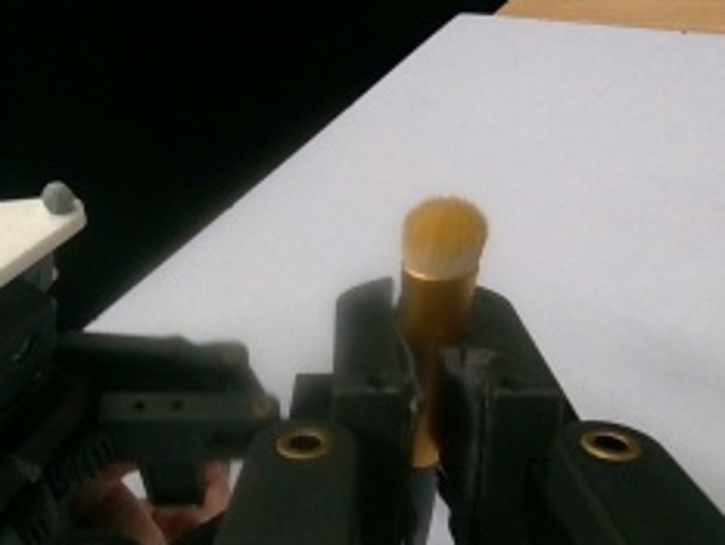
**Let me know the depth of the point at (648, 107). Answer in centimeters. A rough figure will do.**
Around 38 cm.

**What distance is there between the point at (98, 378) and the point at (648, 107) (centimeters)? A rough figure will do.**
Around 32 cm.

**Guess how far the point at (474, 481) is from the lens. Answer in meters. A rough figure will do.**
Around 0.08 m.

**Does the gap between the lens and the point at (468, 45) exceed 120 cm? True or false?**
False.

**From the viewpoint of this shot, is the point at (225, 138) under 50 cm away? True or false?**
False.

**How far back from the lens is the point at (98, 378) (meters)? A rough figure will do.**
Around 0.19 m.

